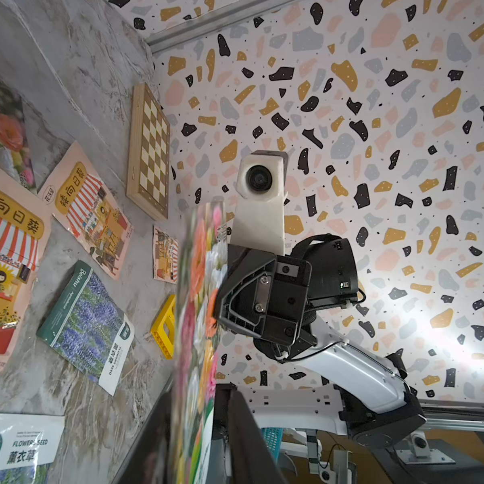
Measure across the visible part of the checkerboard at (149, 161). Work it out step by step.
Physical span: about 23.8 cm
Edge pixels: (146, 212), (154, 97)
Span in the image = sqrt((154 - 146)^2 + (212 - 97)^2) = 115 px
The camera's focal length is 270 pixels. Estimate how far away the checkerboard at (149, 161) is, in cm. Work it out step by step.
Depth = focal length * physical span / span in the image = 270 * 23.8 / 115 = 55.9 cm
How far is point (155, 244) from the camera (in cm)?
58.5
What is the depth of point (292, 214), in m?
0.734
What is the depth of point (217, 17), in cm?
63.4
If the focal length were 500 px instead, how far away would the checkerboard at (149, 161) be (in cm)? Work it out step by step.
Depth = focal length * physical span / span in the image = 500 * 23.8 / 115 = 103.5 cm
